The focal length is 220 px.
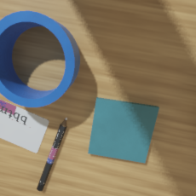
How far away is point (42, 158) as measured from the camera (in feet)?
0.974

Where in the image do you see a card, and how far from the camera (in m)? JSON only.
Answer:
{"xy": [14, 124], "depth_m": 0.287}

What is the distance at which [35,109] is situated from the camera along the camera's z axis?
0.925 feet

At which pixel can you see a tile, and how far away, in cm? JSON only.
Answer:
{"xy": [122, 130], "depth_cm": 27.6}

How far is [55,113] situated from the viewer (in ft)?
0.926

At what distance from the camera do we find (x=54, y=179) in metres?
0.303

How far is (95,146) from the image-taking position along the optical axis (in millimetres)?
281

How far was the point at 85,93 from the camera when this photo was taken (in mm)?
276

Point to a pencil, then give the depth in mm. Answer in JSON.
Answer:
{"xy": [52, 155], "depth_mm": 285}
